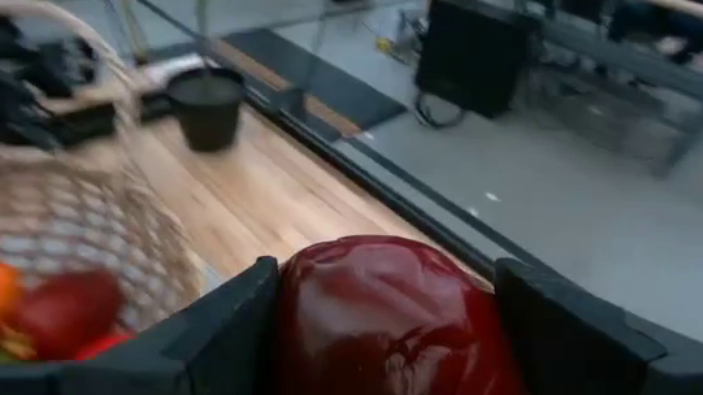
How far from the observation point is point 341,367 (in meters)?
0.08

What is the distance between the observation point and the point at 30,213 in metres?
0.37

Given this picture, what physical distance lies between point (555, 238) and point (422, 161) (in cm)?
75.5

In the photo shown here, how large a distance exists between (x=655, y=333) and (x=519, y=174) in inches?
94.34

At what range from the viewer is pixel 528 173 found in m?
2.31

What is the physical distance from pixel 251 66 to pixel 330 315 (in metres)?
3.01

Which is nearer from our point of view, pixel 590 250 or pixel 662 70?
pixel 590 250

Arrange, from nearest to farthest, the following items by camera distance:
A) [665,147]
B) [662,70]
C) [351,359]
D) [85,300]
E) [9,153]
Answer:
[351,359], [9,153], [85,300], [662,70], [665,147]

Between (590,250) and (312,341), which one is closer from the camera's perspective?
(312,341)

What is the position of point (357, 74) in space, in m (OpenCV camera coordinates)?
(0.046, -0.869, 2.990)

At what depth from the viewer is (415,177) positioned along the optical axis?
215.6 cm

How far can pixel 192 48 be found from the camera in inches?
111.51

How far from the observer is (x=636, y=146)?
2.69 m

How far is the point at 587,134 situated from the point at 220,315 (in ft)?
10.23

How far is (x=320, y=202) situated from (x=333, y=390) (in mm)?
543

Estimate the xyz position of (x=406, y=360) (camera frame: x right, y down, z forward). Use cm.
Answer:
(1.0, 3.1, 7.9)

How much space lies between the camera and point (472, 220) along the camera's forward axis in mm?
1983

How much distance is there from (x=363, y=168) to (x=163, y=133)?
33.5cm

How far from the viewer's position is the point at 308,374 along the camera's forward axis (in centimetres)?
8.1

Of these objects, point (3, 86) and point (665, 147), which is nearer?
point (3, 86)

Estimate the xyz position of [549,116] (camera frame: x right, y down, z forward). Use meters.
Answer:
(1.347, -0.553, 2.853)

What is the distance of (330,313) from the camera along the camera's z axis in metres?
0.09

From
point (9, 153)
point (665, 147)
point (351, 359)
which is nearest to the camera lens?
point (351, 359)
